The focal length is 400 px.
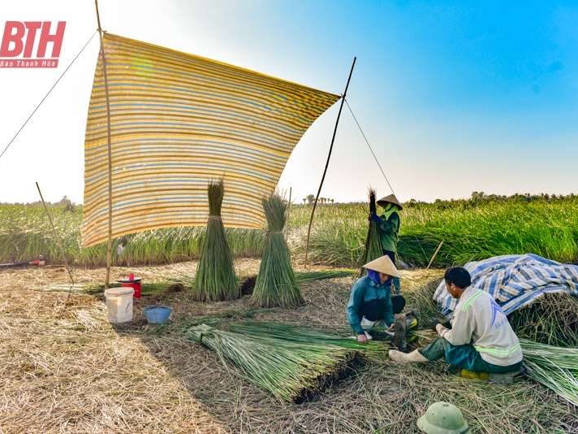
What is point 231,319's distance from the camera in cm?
402

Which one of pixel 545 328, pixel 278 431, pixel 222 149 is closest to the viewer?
pixel 278 431

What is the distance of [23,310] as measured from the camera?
4.52 meters

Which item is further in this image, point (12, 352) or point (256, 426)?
point (12, 352)

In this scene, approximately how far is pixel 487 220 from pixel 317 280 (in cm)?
479

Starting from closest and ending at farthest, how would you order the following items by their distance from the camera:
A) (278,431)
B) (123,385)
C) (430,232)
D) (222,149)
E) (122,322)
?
(278,431), (123,385), (122,322), (222,149), (430,232)

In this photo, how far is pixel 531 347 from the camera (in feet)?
9.62

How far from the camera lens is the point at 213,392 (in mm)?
2561

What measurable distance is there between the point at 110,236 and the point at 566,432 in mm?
4421

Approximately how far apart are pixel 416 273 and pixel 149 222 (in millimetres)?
4518

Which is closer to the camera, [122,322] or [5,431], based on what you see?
[5,431]

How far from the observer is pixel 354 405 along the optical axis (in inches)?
91.9

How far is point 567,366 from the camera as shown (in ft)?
8.33

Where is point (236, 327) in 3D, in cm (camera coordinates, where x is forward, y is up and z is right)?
(360, -100, -47)

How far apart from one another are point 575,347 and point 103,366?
3.75 meters

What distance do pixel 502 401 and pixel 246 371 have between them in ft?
5.41

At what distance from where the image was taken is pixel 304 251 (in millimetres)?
8994

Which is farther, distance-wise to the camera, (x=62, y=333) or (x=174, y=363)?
(x=62, y=333)

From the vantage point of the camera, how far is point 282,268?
15.3 feet

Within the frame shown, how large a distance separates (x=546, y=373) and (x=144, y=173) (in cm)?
530

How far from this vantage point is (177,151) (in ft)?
19.7

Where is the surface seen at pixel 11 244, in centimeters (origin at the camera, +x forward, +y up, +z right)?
(826, -56, -568)

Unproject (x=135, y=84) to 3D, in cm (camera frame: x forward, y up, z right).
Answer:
(494, 163, -190)
